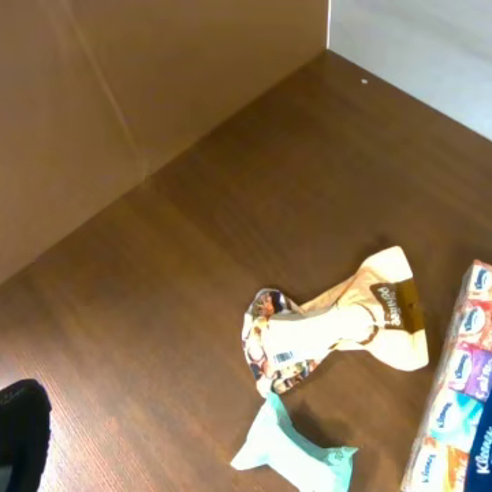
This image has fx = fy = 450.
If this photo were mirrored by mistake, on which side of the colourful tissue pack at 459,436 would the beige snack packet at 362,316 appear, right or left?
A. left B. right
B

From the camera's view, the space between the teal packet at 315,466 and the colourful tissue pack lies on which side of the teal packet at 315,466, right or left?
A. right B. left
A

If the photo is trimmed a little at a time from the bottom, which of the beige snack packet at 362,316 or the colourful tissue pack gets cut off first?
A. the colourful tissue pack B. the beige snack packet
A

